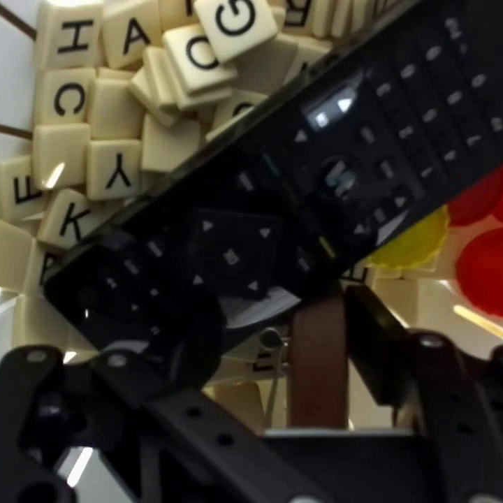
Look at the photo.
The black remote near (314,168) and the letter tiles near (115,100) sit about six centimetres from each other.
